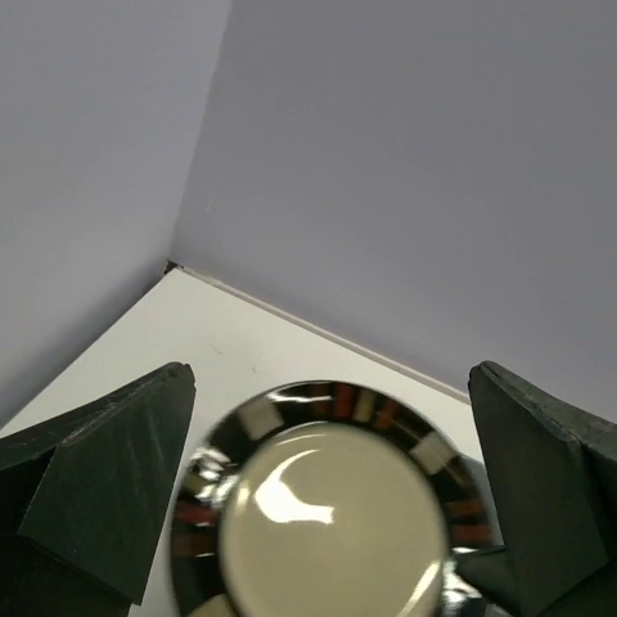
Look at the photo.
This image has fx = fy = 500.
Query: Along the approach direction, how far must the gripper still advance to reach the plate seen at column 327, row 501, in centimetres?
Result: Approx. 4.9 centimetres.
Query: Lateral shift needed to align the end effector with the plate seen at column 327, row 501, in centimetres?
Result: Left by 1.3 centimetres.
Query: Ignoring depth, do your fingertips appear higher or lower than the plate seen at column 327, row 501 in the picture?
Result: Higher.
